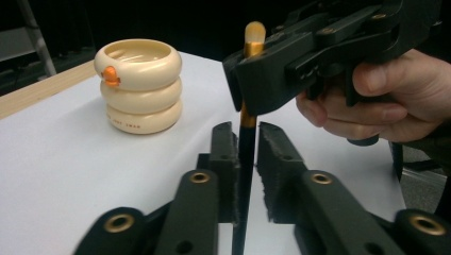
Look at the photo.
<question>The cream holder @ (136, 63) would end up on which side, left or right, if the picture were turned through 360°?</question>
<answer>Left</answer>
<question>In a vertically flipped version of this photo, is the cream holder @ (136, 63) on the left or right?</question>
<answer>Left</answer>
